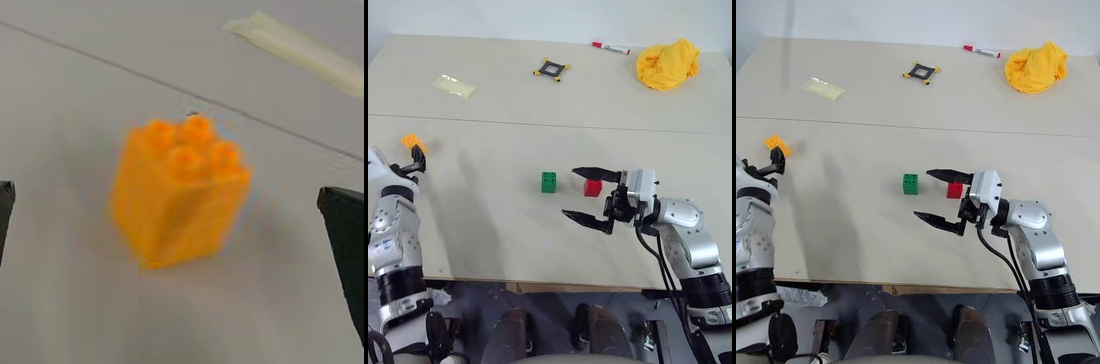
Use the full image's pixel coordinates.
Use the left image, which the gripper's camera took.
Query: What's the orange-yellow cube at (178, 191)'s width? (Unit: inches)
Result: 2.0
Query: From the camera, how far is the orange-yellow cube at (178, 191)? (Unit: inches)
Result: 5.5
